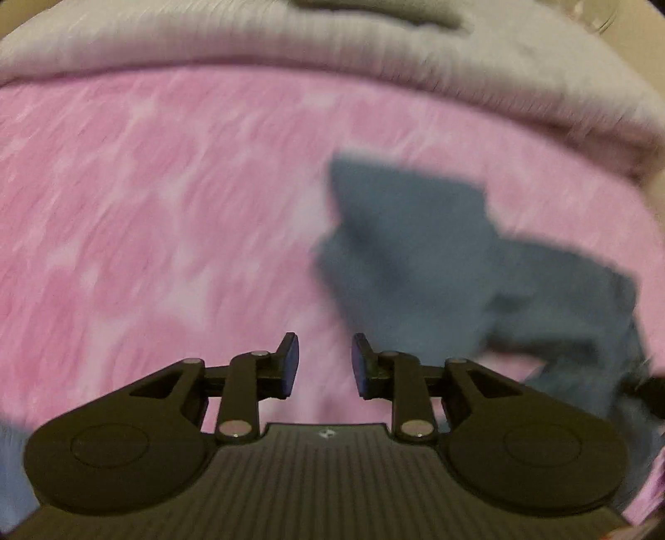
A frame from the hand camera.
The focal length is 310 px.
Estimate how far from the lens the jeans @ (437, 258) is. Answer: 29.9 centimeters.
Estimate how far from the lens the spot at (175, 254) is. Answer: 26.2 centimeters.
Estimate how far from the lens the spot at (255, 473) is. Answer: 4.8 centimeters.
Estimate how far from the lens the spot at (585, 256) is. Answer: 34.8 centimeters.
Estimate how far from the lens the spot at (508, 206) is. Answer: 37.2 centimeters.
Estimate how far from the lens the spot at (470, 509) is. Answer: 3.6 centimeters.
